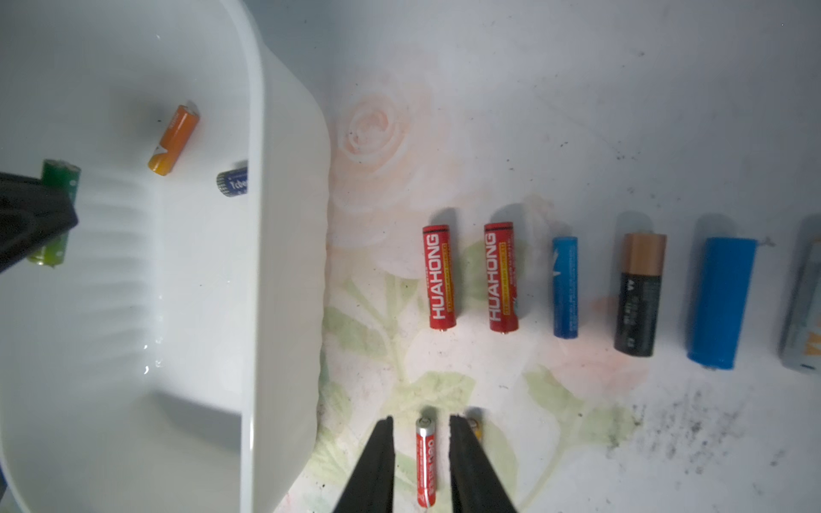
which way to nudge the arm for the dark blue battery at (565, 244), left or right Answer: right
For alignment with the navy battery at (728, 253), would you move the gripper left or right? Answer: right
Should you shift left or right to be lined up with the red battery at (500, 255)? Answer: right
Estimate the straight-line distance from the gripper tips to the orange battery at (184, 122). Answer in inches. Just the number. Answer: 8.1
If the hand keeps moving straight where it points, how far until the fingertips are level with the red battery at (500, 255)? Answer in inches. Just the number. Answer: 2.2
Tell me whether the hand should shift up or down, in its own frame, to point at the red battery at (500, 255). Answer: up
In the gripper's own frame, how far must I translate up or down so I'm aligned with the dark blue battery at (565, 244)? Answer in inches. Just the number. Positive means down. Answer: -1.5
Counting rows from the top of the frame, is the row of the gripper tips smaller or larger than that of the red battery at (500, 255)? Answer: larger
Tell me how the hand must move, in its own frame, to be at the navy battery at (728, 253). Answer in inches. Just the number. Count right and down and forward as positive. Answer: (4.8, -1.6, 1.6)
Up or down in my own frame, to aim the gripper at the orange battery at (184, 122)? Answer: up
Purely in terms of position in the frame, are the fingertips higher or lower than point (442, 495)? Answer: higher
